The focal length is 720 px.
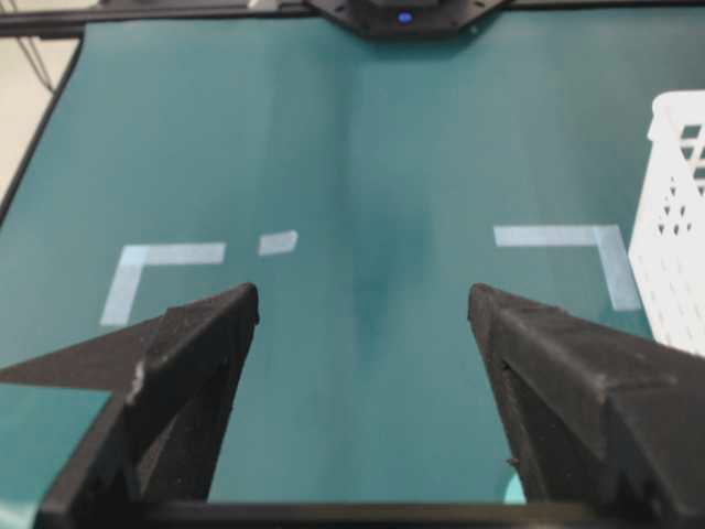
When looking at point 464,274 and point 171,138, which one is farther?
point 171,138

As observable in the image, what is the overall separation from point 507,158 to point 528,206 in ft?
0.174

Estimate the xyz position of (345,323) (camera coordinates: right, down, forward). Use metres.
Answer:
(-0.002, 0.031, 0.461)

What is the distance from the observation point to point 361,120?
0.589 meters

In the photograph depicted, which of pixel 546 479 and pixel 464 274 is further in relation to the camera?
pixel 464 274

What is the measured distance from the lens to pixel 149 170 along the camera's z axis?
0.565 meters

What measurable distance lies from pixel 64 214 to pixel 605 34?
0.490 meters

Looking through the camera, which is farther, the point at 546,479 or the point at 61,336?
the point at 61,336

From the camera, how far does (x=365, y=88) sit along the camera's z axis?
61.5 centimetres

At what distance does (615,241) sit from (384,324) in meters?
0.172

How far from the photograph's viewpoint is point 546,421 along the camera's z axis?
124 mm

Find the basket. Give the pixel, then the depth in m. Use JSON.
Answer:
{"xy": [672, 220], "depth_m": 0.400}

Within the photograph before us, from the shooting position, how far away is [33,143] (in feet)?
1.947

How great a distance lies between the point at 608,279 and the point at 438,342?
12.4cm

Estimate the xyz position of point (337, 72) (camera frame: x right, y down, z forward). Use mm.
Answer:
(-9, -179, 632)

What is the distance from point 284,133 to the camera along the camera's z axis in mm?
584

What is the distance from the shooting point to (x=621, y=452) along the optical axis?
89 mm

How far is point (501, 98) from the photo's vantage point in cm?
59.7
